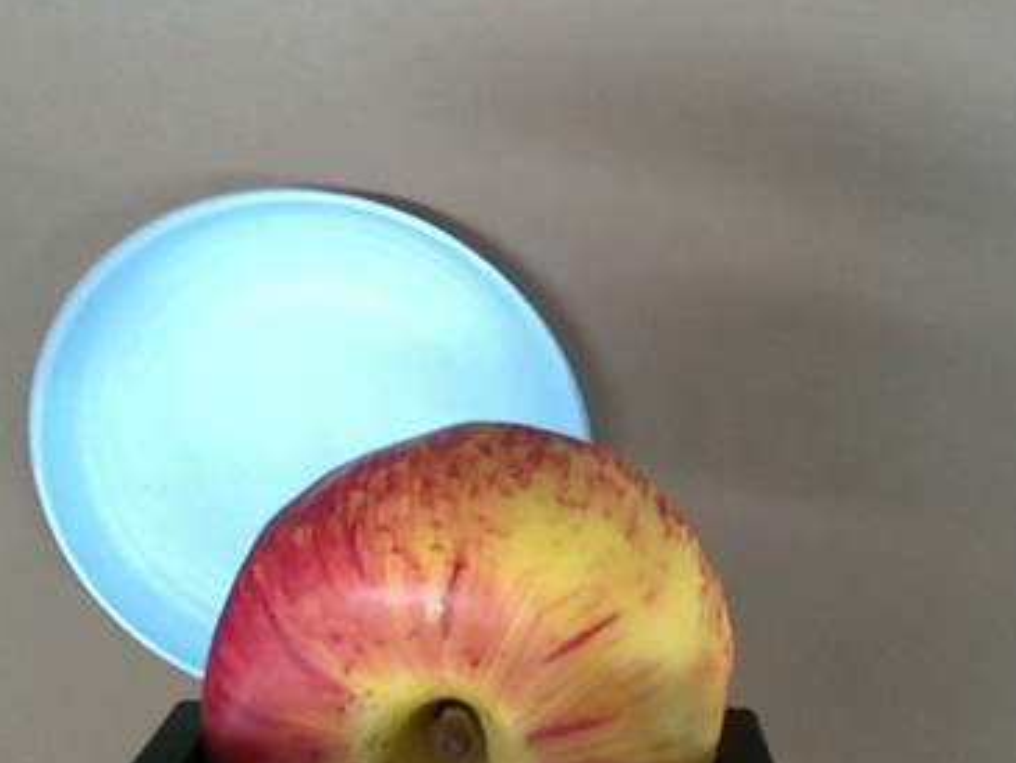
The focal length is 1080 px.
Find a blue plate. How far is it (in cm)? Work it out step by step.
Location: (279, 332)
Edges: (50, 525), (484, 259)
Size in the image = √((484 − 50)² + (525 − 259)²) = 509 px
True size ≈ 18.7 cm
Depth = focal length × true size / size in the image = 1080 × 18.7 / 509 = 39.7 cm
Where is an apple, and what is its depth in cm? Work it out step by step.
Location: (471, 658)
Edges: (214, 653), (715, 744)
Size in the image = √((715 − 214)² + (744 − 653)²) = 509 px
True size ≈ 6.4 cm
Depth = focal length × true size / size in the image = 1080 × 6.4 / 509 = 13.6 cm
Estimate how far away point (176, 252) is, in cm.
37.1
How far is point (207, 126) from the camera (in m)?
0.372
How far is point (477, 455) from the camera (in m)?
0.137
